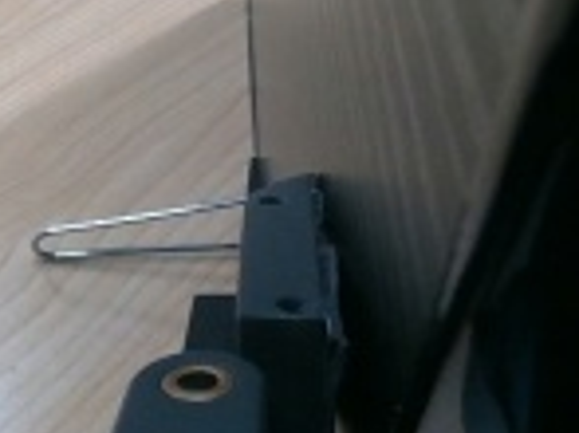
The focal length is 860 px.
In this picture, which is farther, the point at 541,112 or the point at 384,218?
the point at 384,218

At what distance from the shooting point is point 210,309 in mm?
103

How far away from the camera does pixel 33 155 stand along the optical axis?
293 millimetres

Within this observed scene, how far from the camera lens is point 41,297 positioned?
0.262 m

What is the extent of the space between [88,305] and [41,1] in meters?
0.139

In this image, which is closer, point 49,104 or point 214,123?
point 49,104

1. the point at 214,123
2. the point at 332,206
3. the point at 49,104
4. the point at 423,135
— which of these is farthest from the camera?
the point at 214,123

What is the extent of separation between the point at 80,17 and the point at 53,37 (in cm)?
1.7

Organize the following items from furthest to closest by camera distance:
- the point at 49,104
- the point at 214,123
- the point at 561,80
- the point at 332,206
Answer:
the point at 214,123, the point at 49,104, the point at 332,206, the point at 561,80

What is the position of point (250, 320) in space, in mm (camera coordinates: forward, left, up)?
(81, 4, -10)

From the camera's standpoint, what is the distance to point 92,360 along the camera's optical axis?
0.836 feet

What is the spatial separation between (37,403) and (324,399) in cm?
17.9

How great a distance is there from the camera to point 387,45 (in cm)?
8.0

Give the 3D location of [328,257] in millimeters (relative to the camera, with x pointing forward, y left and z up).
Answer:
(97, -4, -5)

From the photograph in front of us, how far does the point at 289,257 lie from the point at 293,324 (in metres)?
0.012

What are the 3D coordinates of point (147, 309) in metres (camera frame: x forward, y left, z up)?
(0.272, 0.045, -0.030)

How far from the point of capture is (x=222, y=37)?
1.190ft

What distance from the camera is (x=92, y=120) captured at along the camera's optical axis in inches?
12.26

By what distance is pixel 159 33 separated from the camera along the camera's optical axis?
35.1 cm

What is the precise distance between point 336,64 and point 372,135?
0.091 ft

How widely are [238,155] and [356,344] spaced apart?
240 millimetres

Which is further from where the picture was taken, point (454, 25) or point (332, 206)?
point (332, 206)

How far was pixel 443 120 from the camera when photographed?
62 millimetres
